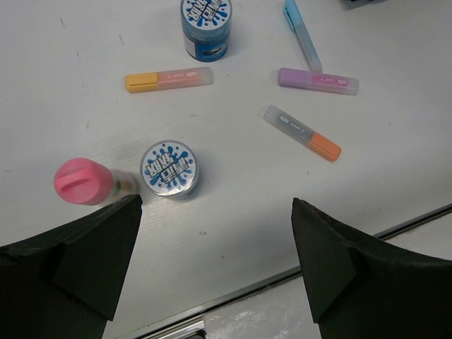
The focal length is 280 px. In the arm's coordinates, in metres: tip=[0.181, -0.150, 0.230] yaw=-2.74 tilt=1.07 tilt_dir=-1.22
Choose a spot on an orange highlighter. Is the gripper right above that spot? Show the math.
Orange highlighter: at (275, 116)
Going straight down, the gripper lands at: (206, 214)
Gap right in the picture ≈ 0.092 m
Gap up in the picture ≈ 0.133 m
Picture right, in the arm's axes = (cos(yaw), sin(yaw)) = (cos(-2.74), sin(-2.74)) = (-0.920, -0.391)
Picture up, in the arm's axes = (-sin(yaw), cos(yaw)) = (0.391, -0.920)
Move = gap right × picture right + gap up × picture up = 0.092 × (-0.920, -0.391) + 0.133 × (0.391, -0.920) = (-0.033, -0.158) m
New position = tip + move = (0.181, -0.150) + (-0.033, -0.158) = (0.148, -0.308) m
Length of the move = √((-0.033)² + (-0.158)²) = 0.161 m
Lined up (within 0.02 m)? 0.161 ≥ 0.02, so no
